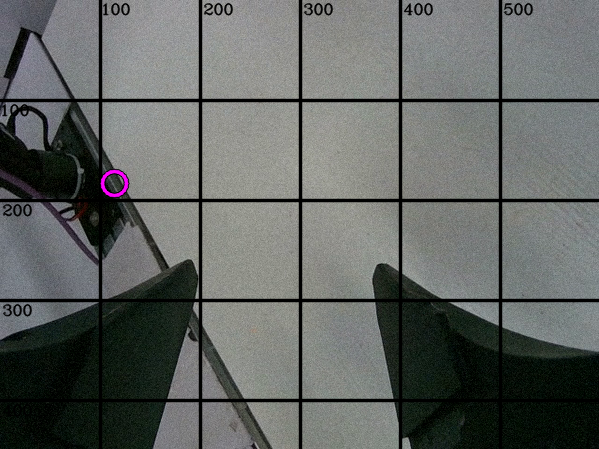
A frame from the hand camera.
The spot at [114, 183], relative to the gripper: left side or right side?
left
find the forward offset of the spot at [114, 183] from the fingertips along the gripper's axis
approx. 0.259m
